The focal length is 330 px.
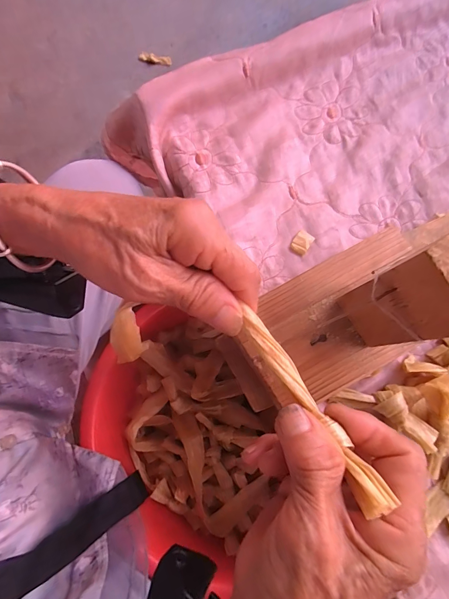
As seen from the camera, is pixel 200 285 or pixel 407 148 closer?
pixel 200 285

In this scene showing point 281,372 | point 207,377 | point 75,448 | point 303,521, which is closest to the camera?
point 303,521

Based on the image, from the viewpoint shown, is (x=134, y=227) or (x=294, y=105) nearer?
(x=134, y=227)

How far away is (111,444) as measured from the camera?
42.4cm

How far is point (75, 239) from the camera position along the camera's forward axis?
0.493 feet

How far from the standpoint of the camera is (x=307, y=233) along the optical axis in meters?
0.298

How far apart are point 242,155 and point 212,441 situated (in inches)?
12.59

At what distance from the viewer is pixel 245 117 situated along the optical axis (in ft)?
1.060

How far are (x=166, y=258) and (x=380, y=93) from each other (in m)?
0.319

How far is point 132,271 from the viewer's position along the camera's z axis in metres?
0.150

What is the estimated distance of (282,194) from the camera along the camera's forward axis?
30.7 cm

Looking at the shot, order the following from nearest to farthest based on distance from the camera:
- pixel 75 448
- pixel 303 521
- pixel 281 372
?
pixel 303 521
pixel 281 372
pixel 75 448

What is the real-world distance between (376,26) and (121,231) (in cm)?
36.3

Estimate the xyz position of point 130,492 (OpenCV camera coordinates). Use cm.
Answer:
(-9.9, 20.5, 35.2)

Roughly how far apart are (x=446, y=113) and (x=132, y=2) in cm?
87.3

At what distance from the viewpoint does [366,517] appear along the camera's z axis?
0.141 meters

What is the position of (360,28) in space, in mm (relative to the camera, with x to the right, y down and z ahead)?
(135, -267, 328)

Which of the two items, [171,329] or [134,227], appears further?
[171,329]

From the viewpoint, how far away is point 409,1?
1.090ft

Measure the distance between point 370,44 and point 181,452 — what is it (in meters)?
0.503

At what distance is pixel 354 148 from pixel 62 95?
0.713m

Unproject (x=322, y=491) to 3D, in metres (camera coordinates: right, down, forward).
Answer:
(0.041, 0.081, 0.140)

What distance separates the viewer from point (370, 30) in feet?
1.088
